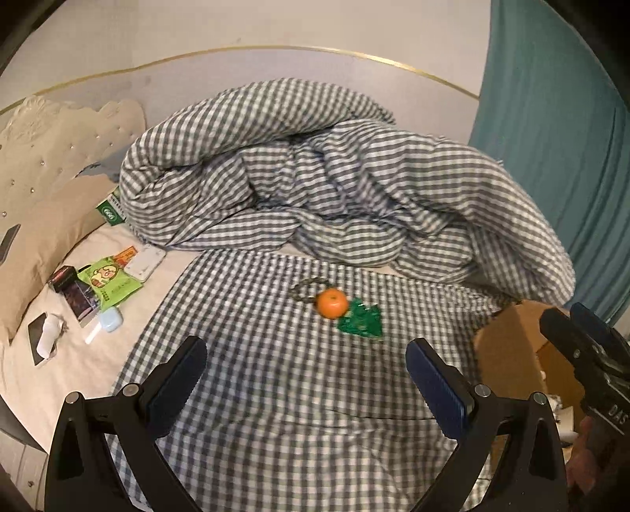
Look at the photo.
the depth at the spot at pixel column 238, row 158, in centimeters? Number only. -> 44.1
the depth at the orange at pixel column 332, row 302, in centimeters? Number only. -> 42.5
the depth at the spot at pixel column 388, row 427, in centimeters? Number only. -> 28.7
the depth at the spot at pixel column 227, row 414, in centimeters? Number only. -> 28.6
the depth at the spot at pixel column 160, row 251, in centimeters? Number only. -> 50.6
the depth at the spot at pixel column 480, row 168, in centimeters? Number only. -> 33.9
